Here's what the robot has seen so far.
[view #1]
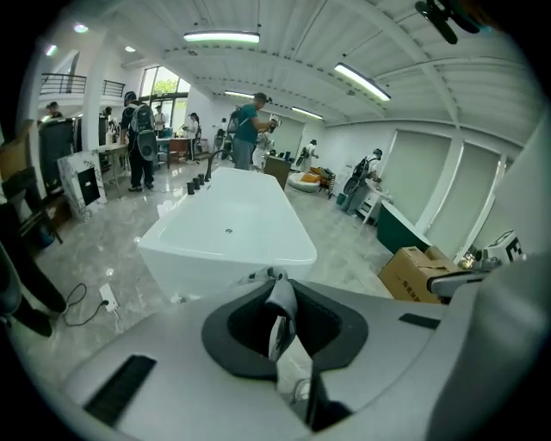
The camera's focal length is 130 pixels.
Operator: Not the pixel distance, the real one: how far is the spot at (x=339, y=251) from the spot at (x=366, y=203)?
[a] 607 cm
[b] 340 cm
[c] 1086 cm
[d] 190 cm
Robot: [d]
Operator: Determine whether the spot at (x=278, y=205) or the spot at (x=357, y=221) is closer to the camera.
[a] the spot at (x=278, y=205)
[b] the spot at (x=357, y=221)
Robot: [a]
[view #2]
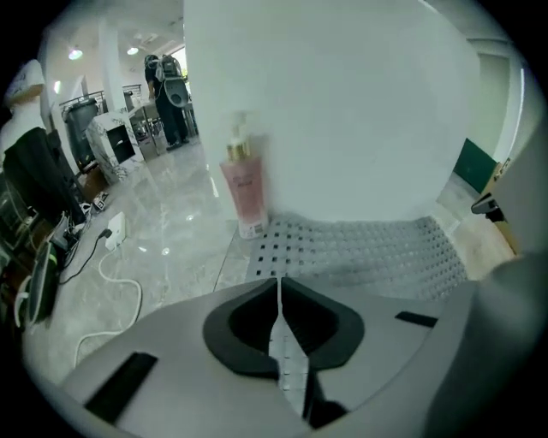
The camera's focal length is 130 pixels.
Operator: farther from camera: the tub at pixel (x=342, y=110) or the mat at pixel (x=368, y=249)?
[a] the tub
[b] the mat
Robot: [b]
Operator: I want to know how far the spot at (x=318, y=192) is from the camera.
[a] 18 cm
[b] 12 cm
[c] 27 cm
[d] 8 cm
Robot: [c]
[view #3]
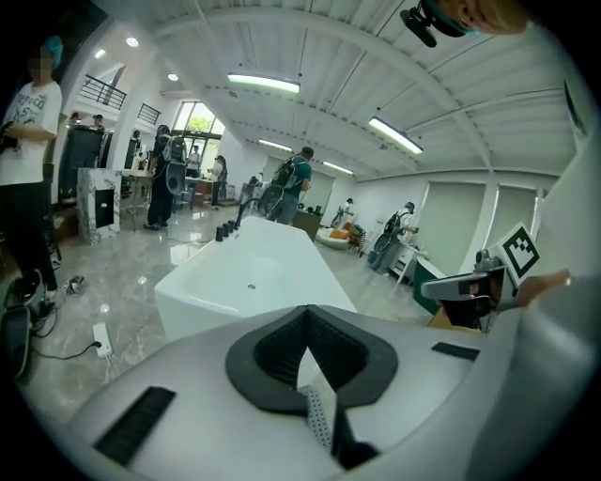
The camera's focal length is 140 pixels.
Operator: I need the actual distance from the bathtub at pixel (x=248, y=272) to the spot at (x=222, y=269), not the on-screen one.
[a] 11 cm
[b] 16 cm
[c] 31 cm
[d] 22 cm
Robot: [a]
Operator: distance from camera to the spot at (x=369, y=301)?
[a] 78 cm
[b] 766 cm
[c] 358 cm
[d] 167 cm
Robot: [d]
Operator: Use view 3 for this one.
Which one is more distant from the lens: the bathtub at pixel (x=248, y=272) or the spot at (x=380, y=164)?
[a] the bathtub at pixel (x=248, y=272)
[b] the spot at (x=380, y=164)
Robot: [b]
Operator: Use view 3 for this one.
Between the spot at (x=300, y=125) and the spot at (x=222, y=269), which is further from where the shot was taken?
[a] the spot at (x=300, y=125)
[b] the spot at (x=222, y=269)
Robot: [a]
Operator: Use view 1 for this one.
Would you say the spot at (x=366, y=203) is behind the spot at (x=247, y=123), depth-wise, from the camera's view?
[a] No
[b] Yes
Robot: [b]
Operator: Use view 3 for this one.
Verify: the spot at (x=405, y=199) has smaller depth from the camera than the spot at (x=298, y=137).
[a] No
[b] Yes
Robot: [b]
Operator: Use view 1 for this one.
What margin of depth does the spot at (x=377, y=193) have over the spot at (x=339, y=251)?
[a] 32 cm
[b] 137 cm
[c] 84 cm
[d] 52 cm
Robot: [c]
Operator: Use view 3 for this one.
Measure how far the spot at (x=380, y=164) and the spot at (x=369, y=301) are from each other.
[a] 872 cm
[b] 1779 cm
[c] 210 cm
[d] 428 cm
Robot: [d]
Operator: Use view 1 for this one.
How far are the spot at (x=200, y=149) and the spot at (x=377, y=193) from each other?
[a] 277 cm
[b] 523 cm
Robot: [b]
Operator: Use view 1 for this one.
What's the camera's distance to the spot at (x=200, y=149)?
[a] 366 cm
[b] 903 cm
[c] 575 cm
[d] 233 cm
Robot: [a]
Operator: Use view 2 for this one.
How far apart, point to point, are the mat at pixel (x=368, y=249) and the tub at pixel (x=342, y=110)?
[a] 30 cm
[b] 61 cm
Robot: [a]
